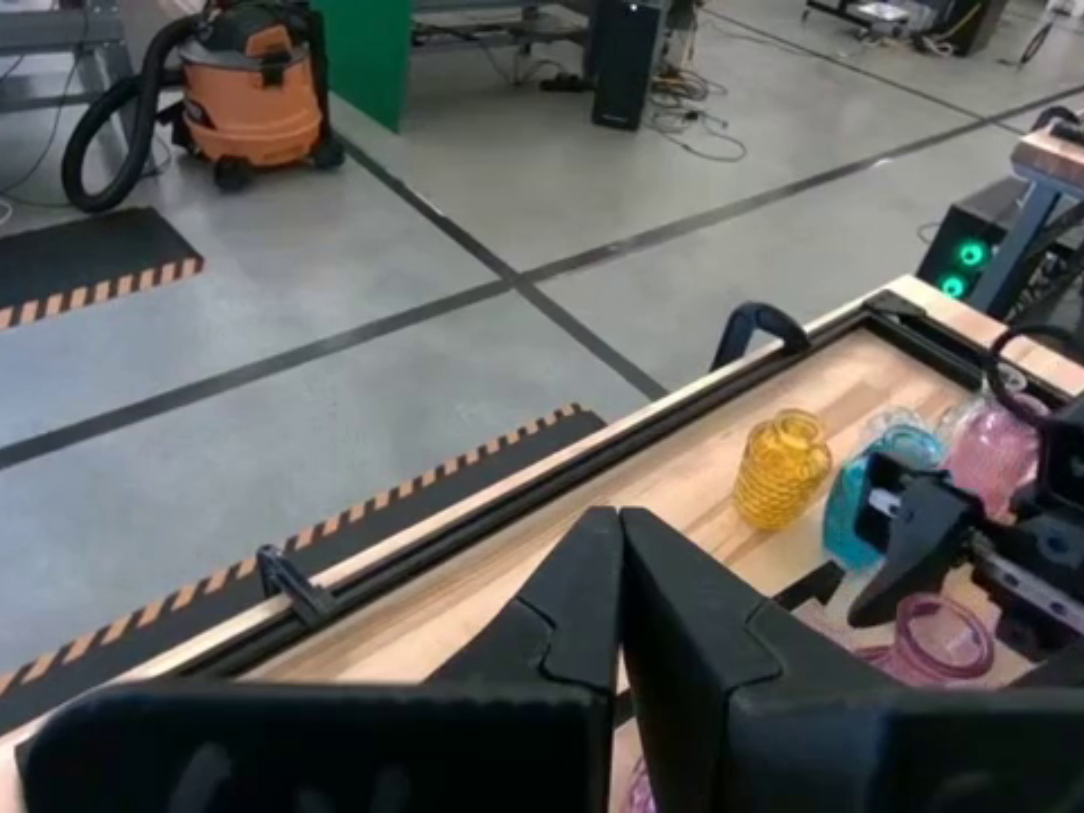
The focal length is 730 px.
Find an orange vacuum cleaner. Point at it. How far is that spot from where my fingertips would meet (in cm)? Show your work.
Where the fingertips would meet: pixel (625, 540), depth ~ 11.0 cm
Orange vacuum cleaner: pixel (249, 114), depth ~ 266.9 cm
Forward = object depth - fingertip depth = 266.9 - 11.0 = 255.9 cm
Right of the fingertips ~ -114.3 cm
Down from the fingertips ~ -111.4 cm
Total distance = sqrt(forward**2 + right**2 + down**2) = sqrt(255.9**2 + (-114.3)**2 + (-111.4)**2) = 301.6 cm
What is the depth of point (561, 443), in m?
1.94
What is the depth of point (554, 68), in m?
4.18
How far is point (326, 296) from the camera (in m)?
2.31
